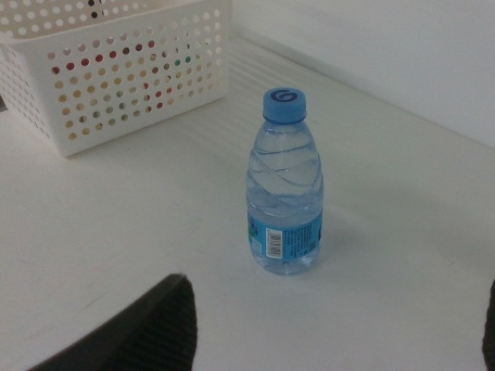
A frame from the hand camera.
tool tip to the blue cap along axis (millimetres) = 247
the blue cap horizontal side vs hand = left
